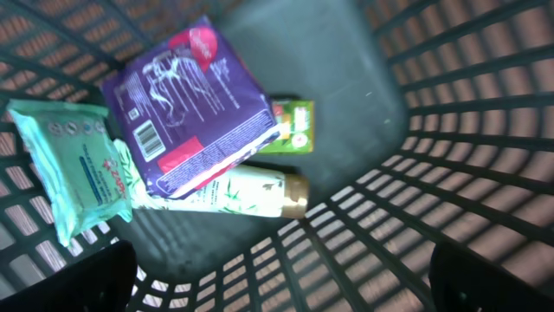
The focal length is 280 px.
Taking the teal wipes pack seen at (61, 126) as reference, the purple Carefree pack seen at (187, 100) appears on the right side in the photo.
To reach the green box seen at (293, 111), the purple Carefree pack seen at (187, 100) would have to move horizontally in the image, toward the right.
